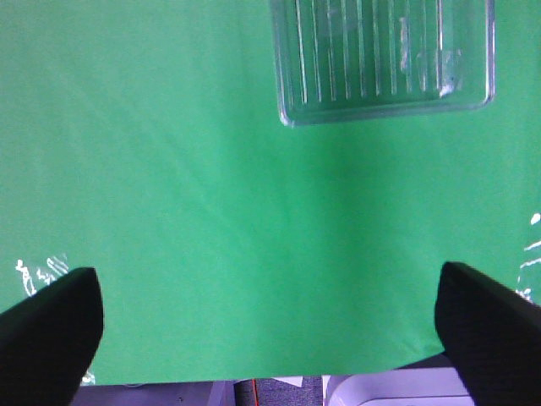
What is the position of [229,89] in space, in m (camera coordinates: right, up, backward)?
(-0.029, 0.071, -0.311)

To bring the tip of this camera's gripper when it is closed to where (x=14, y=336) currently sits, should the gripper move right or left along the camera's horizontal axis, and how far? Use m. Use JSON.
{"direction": "left", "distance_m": 0.049}

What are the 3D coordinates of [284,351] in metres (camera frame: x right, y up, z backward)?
(0.013, -0.141, -0.353)

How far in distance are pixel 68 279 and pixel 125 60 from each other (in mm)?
243

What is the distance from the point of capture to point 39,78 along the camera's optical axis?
1.046ft

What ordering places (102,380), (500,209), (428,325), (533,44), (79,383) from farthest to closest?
(102,380), (428,325), (500,209), (533,44), (79,383)

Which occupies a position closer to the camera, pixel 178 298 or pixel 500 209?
pixel 500 209

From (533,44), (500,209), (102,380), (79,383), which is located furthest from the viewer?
(102,380)

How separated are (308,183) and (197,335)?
162 mm

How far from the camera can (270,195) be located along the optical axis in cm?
32.6

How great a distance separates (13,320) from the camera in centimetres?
8.8

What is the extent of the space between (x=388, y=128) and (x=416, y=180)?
0.149 ft

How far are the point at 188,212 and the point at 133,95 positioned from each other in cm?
9.9

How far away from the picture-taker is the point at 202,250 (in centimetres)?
33.9

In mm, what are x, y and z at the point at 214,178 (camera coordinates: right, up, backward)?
(-43, 5, -326)

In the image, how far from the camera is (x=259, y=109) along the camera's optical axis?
1.027 feet

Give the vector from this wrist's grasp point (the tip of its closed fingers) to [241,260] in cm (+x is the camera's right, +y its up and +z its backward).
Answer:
(-2.2, -3.0, -21.8)

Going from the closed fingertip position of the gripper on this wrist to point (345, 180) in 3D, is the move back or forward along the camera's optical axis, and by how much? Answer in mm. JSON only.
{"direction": "forward", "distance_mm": 199}

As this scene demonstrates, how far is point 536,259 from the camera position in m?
0.32

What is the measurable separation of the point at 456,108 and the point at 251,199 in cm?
16.5

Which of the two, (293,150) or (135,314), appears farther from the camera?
(135,314)

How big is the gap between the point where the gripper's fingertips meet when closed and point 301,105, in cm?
21.2

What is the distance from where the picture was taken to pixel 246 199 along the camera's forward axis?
328 mm

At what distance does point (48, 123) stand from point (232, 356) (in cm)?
24.1

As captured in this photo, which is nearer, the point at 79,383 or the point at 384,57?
the point at 79,383

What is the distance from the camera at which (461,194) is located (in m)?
0.32

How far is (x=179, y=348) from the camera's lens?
0.36 meters
